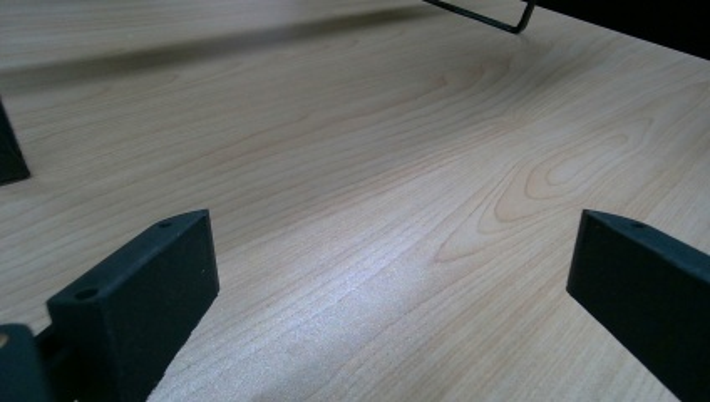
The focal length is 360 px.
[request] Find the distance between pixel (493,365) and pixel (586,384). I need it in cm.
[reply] 4 cm.
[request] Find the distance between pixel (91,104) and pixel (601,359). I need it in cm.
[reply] 39 cm.
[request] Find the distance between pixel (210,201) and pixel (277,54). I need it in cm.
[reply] 25 cm.
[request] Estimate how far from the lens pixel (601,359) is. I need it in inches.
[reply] 7 in.
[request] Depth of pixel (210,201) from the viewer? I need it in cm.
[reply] 23 cm.
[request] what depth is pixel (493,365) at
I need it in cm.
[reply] 17 cm.
